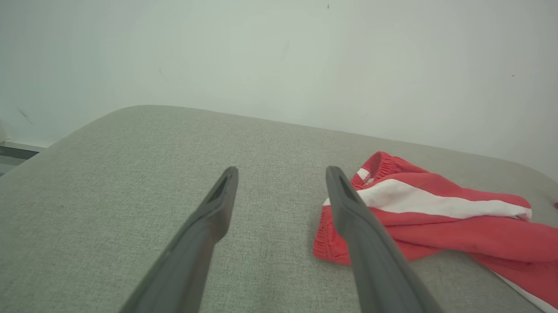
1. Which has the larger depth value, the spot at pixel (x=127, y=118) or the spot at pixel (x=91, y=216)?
The spot at pixel (x=127, y=118)
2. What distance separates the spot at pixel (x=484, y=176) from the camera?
Approximately 0.41 meters
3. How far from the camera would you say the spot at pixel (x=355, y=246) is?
Approximately 0.08 meters
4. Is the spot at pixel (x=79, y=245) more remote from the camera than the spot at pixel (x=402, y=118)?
No
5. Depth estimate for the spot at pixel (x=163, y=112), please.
Approximately 0.45 meters
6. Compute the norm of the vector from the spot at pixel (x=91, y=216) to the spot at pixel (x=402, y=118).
Approximately 0.75 meters
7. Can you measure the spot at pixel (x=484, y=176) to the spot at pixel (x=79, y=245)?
Approximately 0.62 meters
